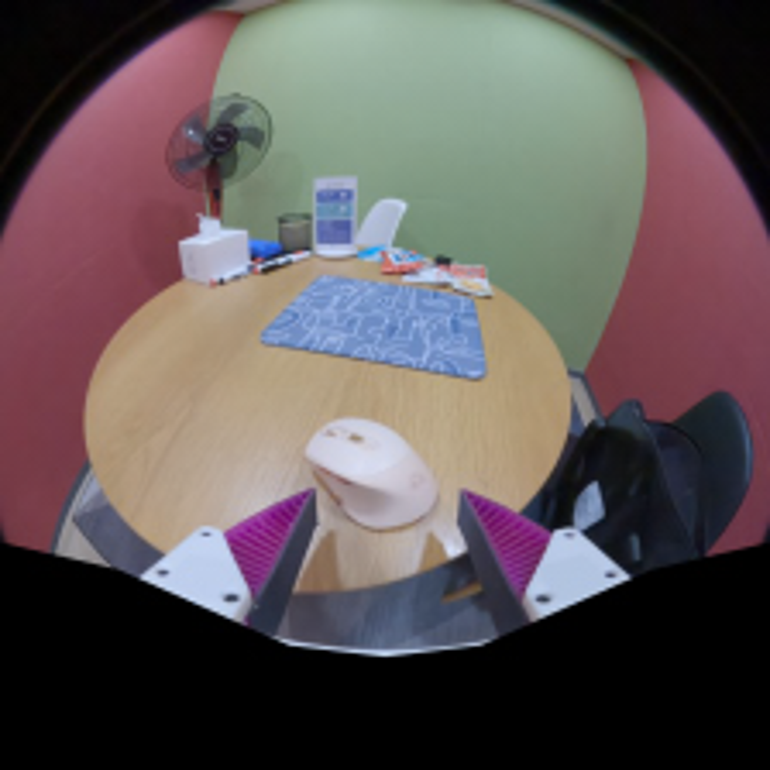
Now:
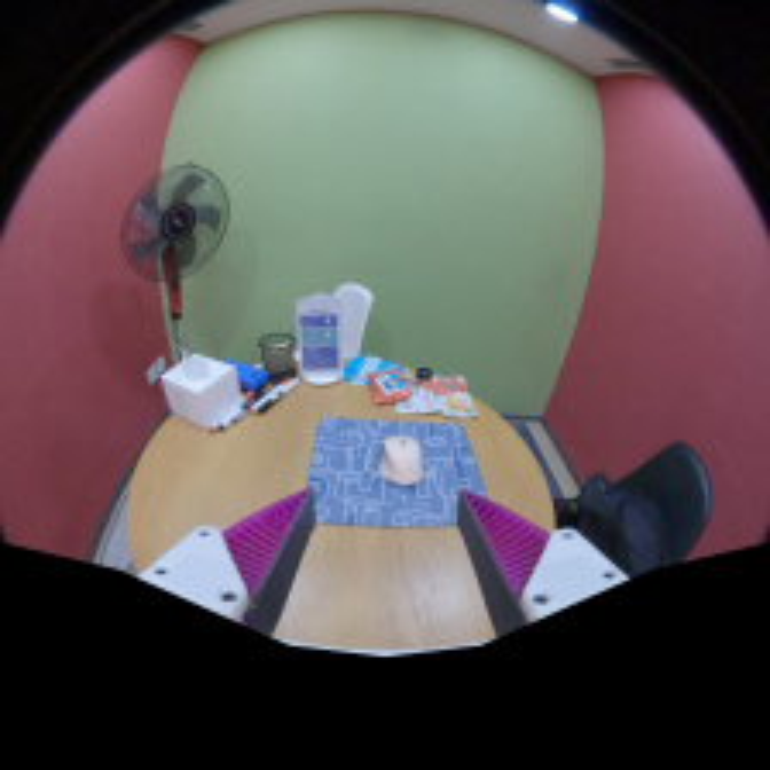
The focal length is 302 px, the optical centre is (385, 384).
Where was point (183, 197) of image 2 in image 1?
[228, 120]
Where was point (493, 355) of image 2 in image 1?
[537, 294]
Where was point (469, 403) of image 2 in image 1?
[485, 286]
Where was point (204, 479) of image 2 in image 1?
[187, 314]
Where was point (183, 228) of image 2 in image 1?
[226, 144]
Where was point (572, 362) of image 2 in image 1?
[618, 317]
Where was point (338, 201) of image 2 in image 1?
[381, 127]
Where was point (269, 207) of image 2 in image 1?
[314, 133]
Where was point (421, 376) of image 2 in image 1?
[439, 261]
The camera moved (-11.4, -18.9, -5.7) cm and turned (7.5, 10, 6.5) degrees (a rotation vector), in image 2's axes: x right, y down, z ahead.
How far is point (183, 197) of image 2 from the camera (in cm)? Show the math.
Match in image 1: (228, 120)
Lens distortion: too large to triangulate
Estimated depth ≈ 70.9 cm
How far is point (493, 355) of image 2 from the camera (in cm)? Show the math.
Match in image 1: (537, 294)
Lens distortion: too large to triangulate
Estimated depth ≈ 162.3 cm
